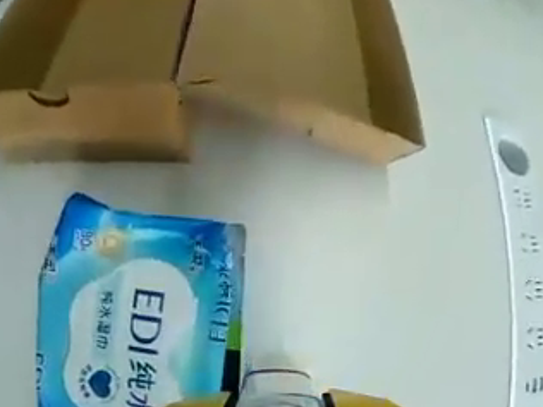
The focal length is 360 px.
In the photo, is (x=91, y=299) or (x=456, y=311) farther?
(x=456, y=311)

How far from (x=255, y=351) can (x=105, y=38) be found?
0.30m

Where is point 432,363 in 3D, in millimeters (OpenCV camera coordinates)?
(115, 112, 221)

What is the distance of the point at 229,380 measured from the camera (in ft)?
0.60

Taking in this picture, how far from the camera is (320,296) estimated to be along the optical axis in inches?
9.15

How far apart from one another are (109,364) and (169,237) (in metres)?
0.08

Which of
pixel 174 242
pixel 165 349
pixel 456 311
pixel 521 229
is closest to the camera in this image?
pixel 165 349

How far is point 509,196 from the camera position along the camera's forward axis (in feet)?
0.91

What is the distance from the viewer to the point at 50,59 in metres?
0.28

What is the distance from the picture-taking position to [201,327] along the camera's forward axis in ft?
0.62

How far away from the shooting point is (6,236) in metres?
0.22

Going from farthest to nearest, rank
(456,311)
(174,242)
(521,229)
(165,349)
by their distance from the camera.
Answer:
(521,229), (456,311), (174,242), (165,349)

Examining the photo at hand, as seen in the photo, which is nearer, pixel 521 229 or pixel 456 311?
pixel 456 311

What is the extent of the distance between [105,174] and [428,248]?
24.6 cm

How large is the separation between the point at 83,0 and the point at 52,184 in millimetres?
221

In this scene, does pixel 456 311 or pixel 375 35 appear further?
pixel 375 35

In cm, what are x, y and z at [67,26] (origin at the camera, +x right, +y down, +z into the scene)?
(-20.5, -18.5, 29.5)

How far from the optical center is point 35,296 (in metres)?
0.21

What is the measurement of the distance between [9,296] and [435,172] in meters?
0.35

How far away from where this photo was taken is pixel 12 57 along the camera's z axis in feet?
0.71

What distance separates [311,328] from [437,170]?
0.17 m

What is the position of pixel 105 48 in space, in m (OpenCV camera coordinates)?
(-0.152, -0.146, 0.289)

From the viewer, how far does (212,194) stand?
0.822 feet
